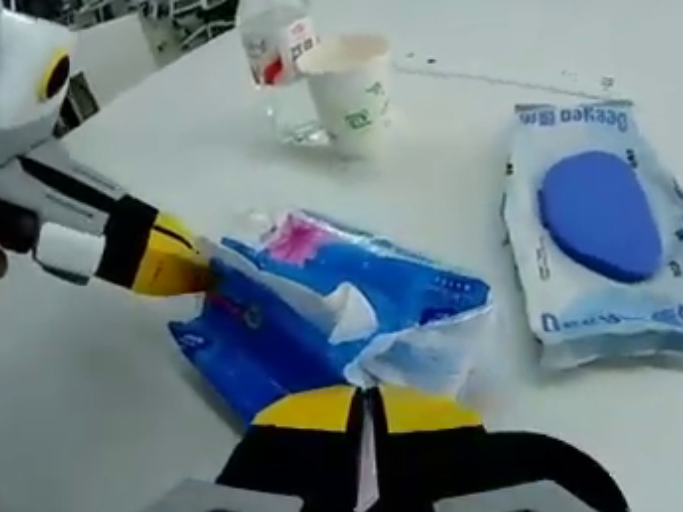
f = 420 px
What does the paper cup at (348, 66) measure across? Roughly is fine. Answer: ~2 inches
